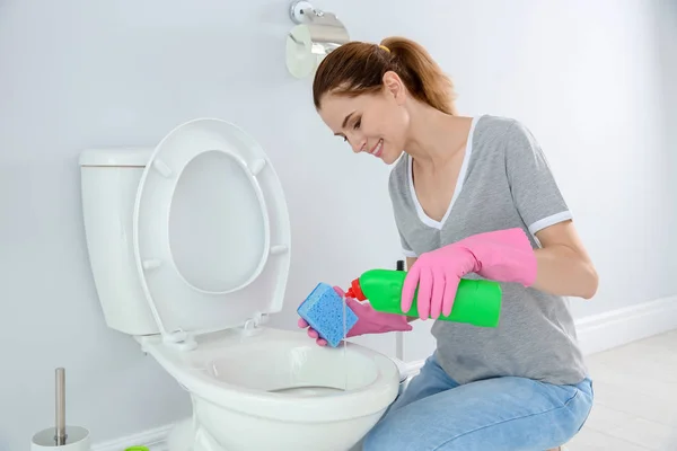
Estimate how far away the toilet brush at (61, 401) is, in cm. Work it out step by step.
Opposite edges: (60, 367), (60, 445)
Actual size across the view ≈ 14.0 cm
Size in the image = 445 - 367 = 78 px
Focal length ≈ 700 px
Depth = focal length × actual size / size in the image = 700 × 14.0 / 78 = 125.6 cm
